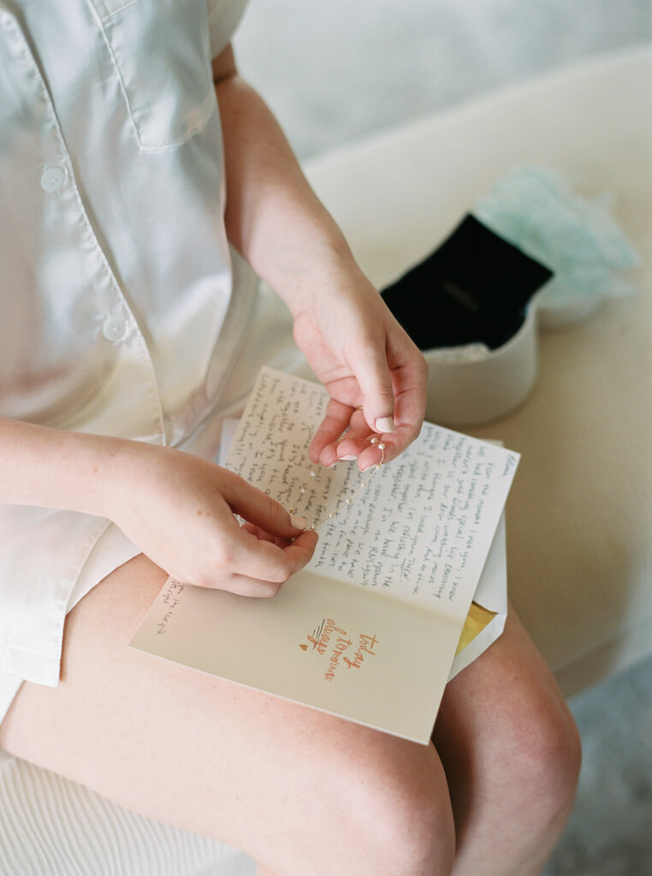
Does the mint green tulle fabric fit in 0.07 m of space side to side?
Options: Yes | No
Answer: No
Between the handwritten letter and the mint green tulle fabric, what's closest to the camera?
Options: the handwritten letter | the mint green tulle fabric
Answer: the handwritten letter
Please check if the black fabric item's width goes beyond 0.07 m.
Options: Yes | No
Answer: Yes
